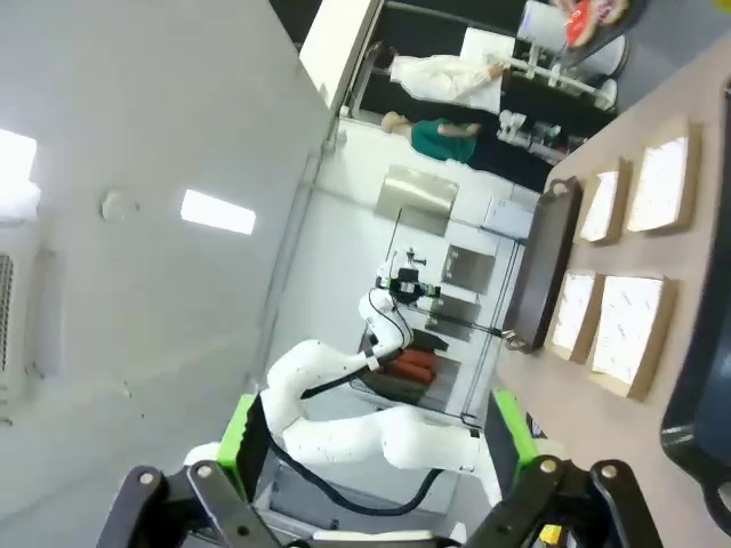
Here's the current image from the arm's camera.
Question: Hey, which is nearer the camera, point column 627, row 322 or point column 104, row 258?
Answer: Going with point column 627, row 322.

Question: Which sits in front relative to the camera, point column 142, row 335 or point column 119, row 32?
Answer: Point column 119, row 32 is closer to the camera.

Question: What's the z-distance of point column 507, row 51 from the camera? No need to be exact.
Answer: Point column 507, row 51 sits about 3.3 m away.

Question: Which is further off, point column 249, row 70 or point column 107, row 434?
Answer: Point column 249, row 70 is the farther one.

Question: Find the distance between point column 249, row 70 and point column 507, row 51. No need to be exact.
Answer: ~2.3 m

